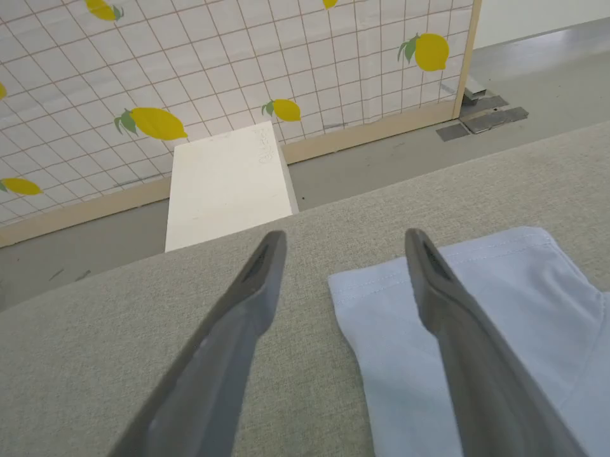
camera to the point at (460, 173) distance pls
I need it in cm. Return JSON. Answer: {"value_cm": 25.4}
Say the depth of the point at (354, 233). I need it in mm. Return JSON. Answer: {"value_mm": 231}
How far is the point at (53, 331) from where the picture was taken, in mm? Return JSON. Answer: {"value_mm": 245}
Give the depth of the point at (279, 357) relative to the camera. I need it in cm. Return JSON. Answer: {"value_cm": 18.6}
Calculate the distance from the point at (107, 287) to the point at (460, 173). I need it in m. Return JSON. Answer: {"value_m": 0.306}
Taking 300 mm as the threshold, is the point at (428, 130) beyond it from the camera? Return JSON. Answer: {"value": true}
